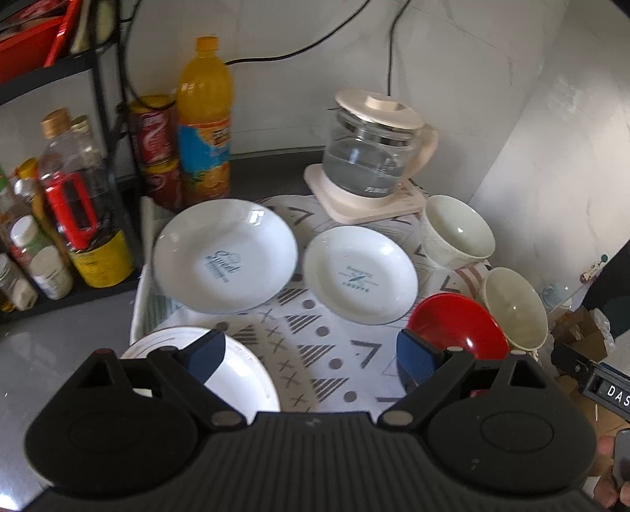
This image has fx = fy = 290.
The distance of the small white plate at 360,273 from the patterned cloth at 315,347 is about 139mm.
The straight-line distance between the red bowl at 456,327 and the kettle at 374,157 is 272mm.
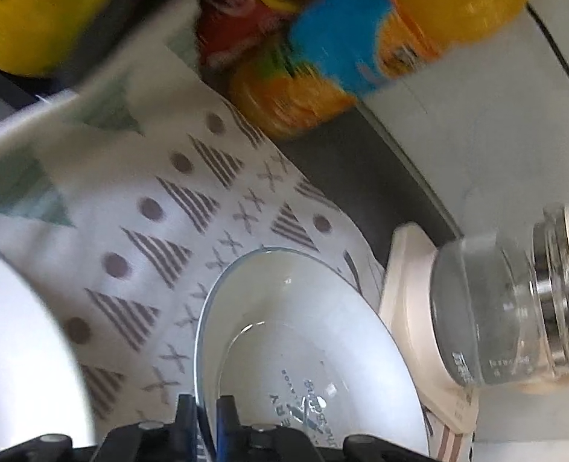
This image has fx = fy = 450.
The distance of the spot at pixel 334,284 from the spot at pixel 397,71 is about 152mm.
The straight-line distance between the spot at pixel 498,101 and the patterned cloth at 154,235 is 310mm.
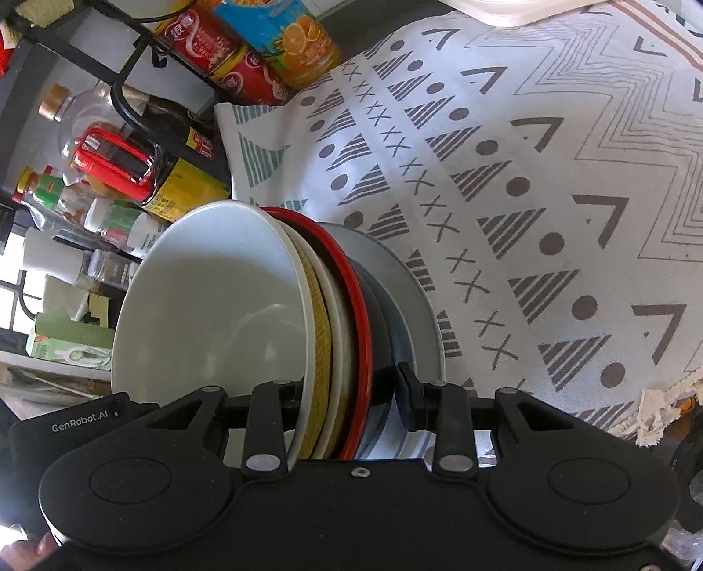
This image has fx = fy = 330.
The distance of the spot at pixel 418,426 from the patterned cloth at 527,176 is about 183mm.
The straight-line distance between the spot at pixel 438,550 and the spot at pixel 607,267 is 193mm.
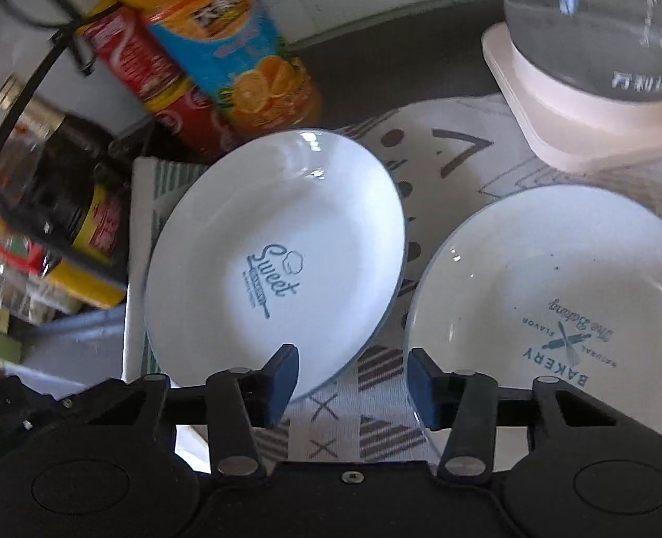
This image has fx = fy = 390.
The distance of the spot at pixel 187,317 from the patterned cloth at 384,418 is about 160mm.
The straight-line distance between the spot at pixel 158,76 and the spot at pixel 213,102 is 55mm.
